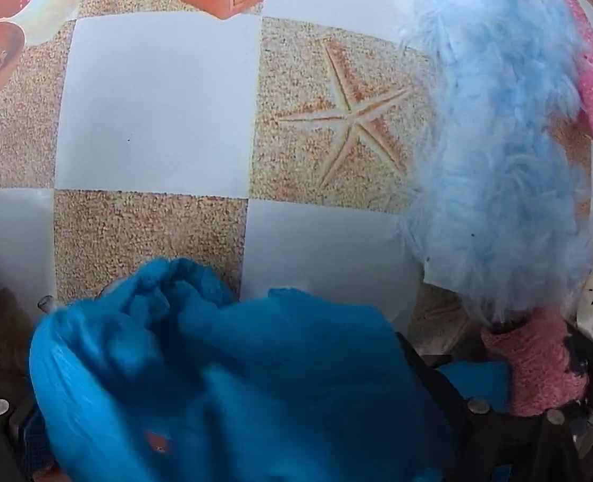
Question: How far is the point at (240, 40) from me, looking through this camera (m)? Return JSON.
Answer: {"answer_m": 0.089}

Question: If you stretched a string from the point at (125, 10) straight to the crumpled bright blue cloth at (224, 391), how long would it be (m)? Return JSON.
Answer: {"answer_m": 0.121}

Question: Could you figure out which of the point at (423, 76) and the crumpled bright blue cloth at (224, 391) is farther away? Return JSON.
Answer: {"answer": "point at (423, 76)"}

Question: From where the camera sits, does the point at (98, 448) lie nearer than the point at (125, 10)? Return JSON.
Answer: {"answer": true}

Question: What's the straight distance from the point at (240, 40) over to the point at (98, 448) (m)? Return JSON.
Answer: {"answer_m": 0.121}

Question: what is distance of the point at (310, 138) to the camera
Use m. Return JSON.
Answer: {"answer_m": 0.098}

